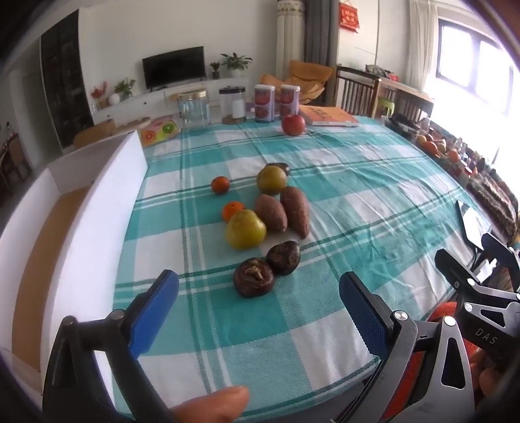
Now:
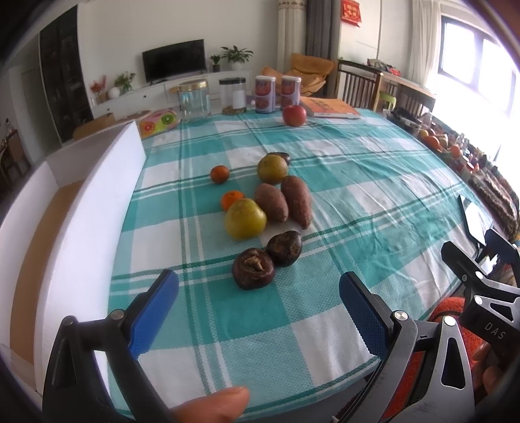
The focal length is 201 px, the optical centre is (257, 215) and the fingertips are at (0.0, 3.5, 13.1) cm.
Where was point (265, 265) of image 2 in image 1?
[265, 274]
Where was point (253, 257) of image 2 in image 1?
[253, 267]
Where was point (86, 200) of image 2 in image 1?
[90, 209]
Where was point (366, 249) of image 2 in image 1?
[363, 257]
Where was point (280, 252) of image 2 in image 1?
[279, 261]
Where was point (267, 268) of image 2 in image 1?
[267, 277]
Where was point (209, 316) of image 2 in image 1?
[211, 323]
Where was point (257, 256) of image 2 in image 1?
[257, 265]
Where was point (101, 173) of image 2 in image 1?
[105, 183]
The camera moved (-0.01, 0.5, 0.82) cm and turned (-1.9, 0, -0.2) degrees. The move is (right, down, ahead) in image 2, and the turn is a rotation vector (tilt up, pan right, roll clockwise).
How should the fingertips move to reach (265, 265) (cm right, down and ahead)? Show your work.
Match in image 1: (265, 274)
Lens distortion: small
Corrected for the turn = (265, 274) rotated by (1.9, 0, 0.2) degrees = (265, 267)
Shift in y = 267 - 265 = 2 px, too small to triangulate
Estimated depth: about 20.3 cm
Right of the camera = (x - centre x) * depth / focal length = (265 - 257) * 20.3 / 201 = 0.8 cm
Down from the camera = (y - centre y) * depth / focal length = (265 - 215) * 20.3 / 201 = 5.0 cm
Offset = (right, down, depth) - fingertips = (0.8, 5.0, 20.3) - (0.0, 3.5, 13.1) = (0.8, 1.5, 7.2) cm
Between the fingers? no
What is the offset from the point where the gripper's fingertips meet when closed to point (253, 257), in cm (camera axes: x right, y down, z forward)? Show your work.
Match in image 1: (253, 267)
Lens distortion: small
Corrected for the turn = (253, 267) rotated by (1.9, 0, 0.2) degrees = (253, 260)
Shift in y = 260 - 257 = 3 px, too small to triangulate
Estimated depth: about 20.5 cm
Right of the camera = (x - centre x) * depth / focal length = (253 - 257) * 20.5 / 201 = -0.4 cm
Down from the camera = (y - centre y) * depth / focal length = (257 - 215) * 20.5 / 201 = 4.3 cm
Offset = (right, down, depth) - fingertips = (-0.4, 4.3, 20.5) - (0.0, 3.5, 13.1) = (-0.4, 0.8, 7.4) cm
Between the fingers? no
